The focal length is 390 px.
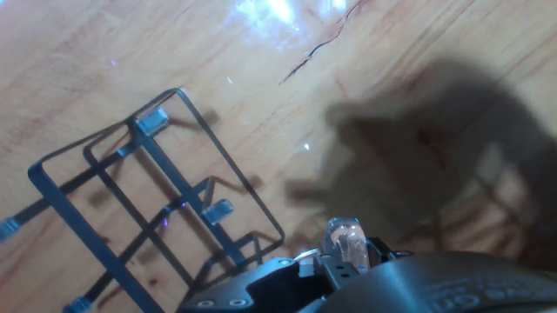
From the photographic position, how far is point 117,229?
0.44 metres

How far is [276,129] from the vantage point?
408 mm

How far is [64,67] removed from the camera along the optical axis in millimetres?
396

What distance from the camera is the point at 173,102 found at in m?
0.40

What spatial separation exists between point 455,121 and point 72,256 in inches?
17.47

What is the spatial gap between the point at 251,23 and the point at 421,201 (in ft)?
0.84

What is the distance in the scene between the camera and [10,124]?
0.41m

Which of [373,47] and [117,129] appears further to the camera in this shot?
[117,129]

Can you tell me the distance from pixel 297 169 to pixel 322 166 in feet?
0.09

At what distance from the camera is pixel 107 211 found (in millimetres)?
435

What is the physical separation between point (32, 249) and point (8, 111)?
157 millimetres

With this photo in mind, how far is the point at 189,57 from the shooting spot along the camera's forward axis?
39.2 centimetres

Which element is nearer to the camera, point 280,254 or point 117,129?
point 117,129

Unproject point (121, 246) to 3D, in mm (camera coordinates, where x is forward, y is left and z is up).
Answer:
(447, 184, -100)

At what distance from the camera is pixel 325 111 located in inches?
15.83

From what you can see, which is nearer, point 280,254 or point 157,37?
point 157,37

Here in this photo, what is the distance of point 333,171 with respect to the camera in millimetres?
418

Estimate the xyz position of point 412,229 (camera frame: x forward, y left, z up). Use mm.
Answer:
(433, -140, -79)

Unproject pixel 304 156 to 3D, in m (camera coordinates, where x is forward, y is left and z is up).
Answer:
(0.415, -0.021, 0.002)

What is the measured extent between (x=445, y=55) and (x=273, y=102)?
6.83 inches

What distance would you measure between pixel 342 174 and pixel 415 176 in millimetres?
77
